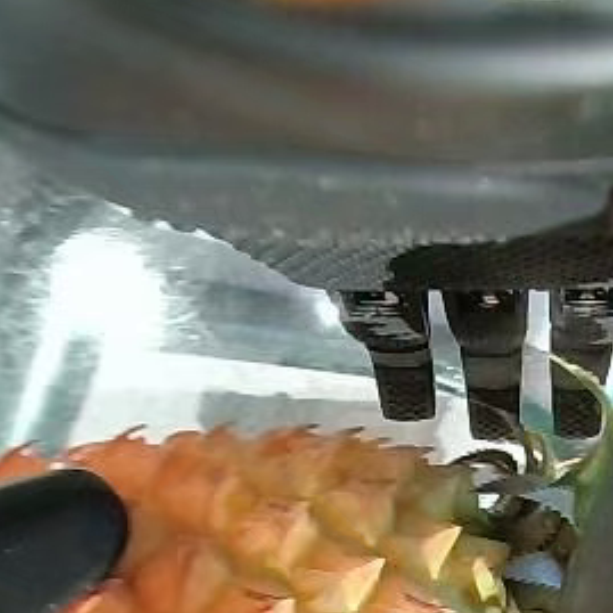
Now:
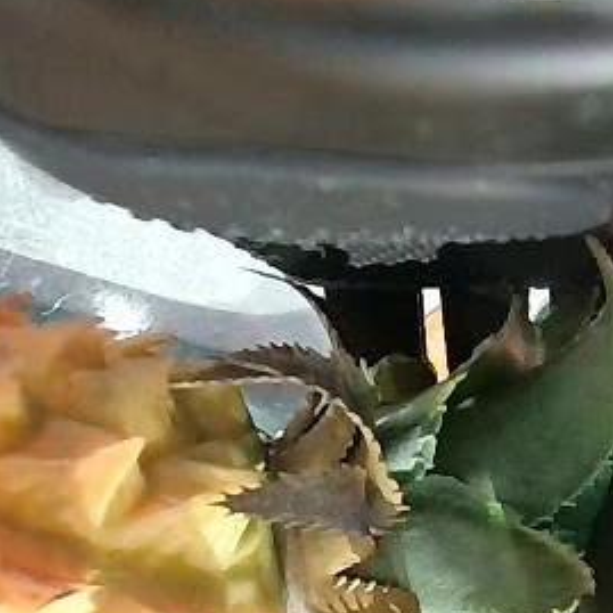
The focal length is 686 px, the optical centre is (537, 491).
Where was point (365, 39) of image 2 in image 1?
on the gripper
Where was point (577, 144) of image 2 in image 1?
on the gripper
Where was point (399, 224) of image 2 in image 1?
on the gripper
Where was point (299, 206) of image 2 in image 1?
on the gripper
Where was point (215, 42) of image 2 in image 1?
on the gripper
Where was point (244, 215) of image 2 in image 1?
on the gripper
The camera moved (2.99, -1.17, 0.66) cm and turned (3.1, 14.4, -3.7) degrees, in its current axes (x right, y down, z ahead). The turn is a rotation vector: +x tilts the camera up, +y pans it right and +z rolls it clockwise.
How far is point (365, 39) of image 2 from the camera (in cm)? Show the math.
In image 1: it moves with the camera, so can't triangulate
Depth by eye ≈ 4.7 cm
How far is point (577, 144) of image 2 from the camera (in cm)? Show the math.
In image 1: it moves with the camera, so can't triangulate
Depth by eye ≈ 5.4 cm
